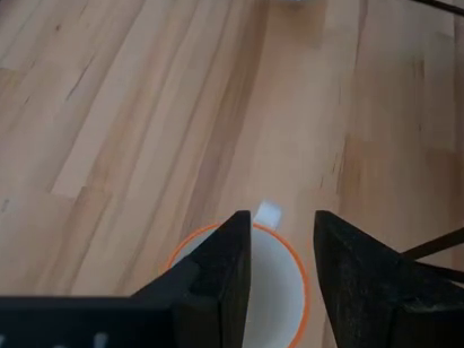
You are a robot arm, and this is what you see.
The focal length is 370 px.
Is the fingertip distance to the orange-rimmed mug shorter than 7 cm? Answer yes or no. No.
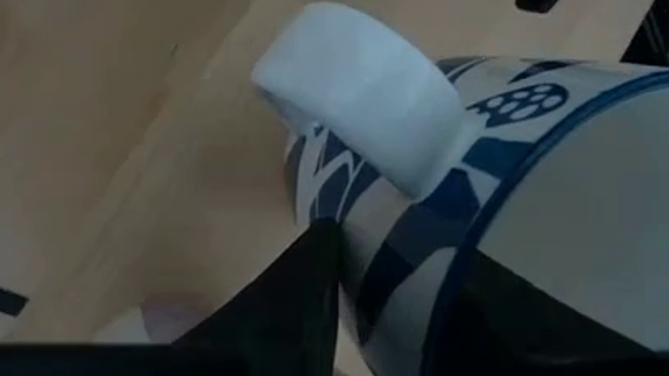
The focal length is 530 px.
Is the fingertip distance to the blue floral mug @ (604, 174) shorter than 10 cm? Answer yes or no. Yes.
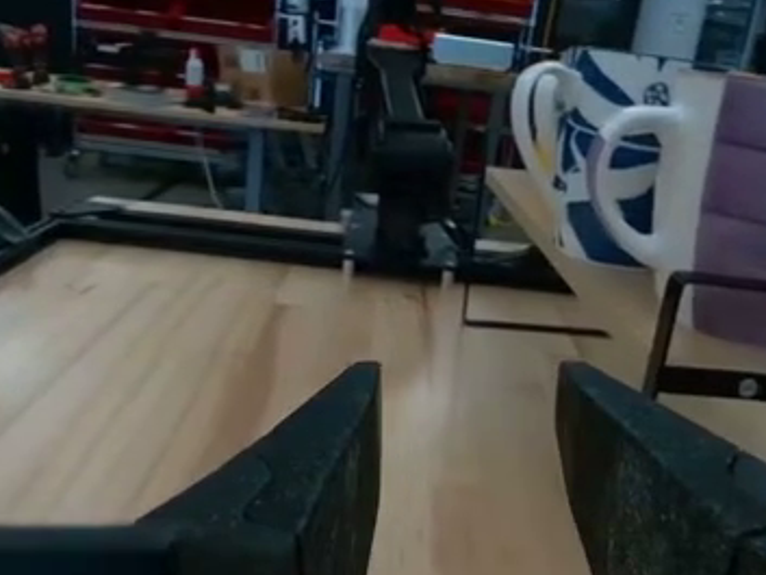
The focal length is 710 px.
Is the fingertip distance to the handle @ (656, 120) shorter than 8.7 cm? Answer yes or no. No.
